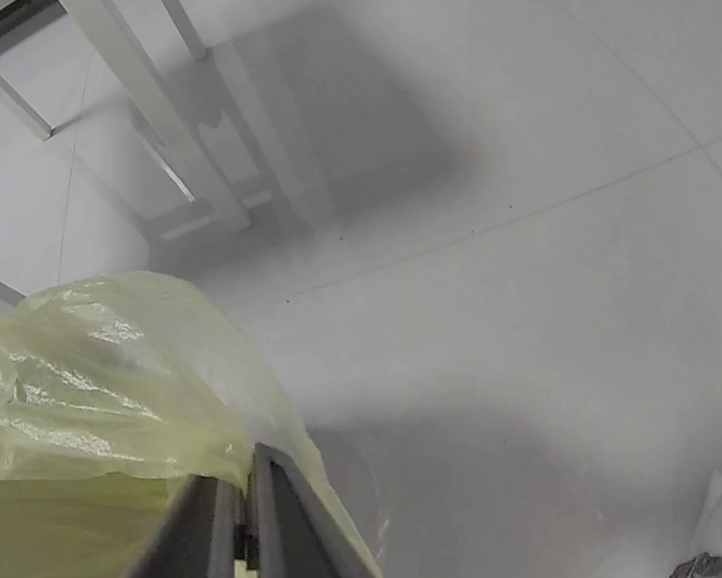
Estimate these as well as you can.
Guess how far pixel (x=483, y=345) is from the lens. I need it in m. 0.376 m
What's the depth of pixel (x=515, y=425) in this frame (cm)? 34.8 cm
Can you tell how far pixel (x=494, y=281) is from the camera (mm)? 396 mm
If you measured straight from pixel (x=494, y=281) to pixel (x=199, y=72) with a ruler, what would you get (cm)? 53.2 cm
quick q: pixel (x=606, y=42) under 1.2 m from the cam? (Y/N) Y
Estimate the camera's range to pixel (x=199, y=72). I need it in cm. 58.1 cm
